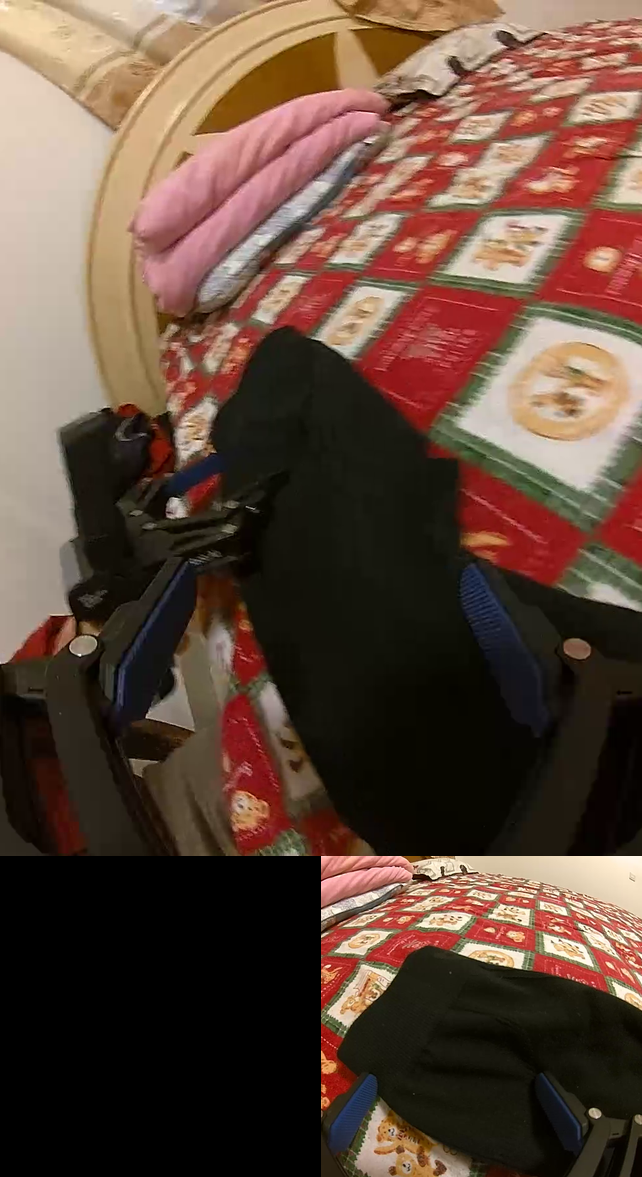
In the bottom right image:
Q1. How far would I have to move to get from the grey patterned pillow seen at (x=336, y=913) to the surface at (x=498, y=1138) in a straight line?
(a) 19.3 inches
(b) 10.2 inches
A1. a

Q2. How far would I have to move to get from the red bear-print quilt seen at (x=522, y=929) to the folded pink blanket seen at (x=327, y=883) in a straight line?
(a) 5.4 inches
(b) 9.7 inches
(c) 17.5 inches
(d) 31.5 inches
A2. c

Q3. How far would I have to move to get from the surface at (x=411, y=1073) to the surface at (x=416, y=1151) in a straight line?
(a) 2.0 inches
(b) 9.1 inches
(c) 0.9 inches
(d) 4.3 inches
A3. a

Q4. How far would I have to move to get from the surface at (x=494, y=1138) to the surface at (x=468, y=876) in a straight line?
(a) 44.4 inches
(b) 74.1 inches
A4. a

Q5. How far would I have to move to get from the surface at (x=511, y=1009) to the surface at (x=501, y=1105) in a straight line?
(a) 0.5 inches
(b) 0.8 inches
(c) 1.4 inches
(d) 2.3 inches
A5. d

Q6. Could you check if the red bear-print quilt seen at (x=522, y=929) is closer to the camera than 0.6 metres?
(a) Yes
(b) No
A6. a

